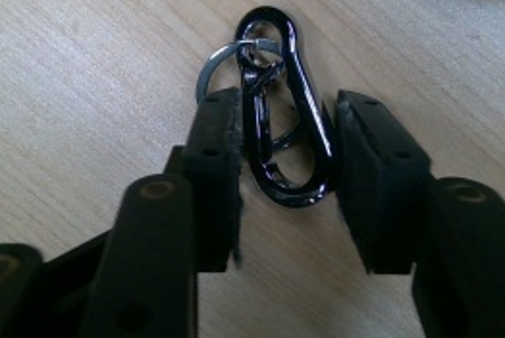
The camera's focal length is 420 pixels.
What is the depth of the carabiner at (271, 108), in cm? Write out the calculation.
Physical span ≈ 1.7 cm
Edge pixels: (244, 112), (320, 101)
Span in pixels = √((320 - 244)² + (112 - 101)²) = 77 px
Depth = focal length · physical span / span in pixels = 420 · 1.7 / 77 = 9.3 cm
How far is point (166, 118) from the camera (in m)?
0.113
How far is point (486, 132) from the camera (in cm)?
10.7
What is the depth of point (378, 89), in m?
0.108
